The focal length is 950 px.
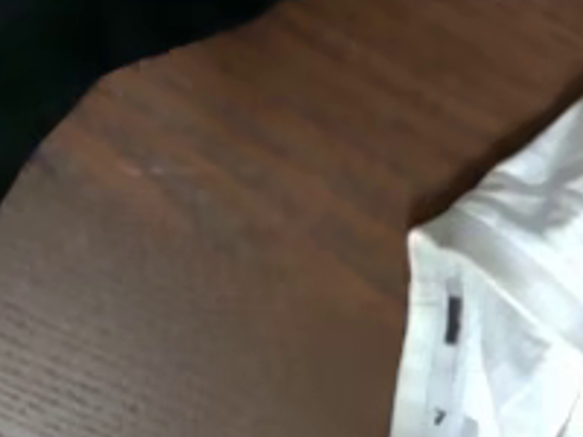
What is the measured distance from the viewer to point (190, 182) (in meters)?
0.273

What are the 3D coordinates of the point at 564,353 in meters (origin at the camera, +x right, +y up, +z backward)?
(0.082, -0.040, -0.285)

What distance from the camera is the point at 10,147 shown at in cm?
25.4

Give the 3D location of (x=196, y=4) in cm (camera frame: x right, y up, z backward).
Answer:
(-2.5, 5.7, -25.0)

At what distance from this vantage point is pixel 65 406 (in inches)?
10.77

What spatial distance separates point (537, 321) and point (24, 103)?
159 mm

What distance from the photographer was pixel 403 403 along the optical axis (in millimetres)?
281

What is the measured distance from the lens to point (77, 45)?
0.794 ft

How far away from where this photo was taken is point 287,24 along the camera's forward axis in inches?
10.76

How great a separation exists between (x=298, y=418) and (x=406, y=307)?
0.148 feet

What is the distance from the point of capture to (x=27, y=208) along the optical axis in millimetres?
270

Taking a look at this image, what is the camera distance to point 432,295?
27.8cm

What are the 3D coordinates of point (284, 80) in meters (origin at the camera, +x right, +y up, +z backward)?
(-0.002, 0.041, -0.274)

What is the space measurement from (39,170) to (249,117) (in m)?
0.061

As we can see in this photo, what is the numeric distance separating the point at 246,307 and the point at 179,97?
0.208 ft

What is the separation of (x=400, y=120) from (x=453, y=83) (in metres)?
0.020

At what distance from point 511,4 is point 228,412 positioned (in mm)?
147

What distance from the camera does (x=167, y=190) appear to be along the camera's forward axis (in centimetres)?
27.3
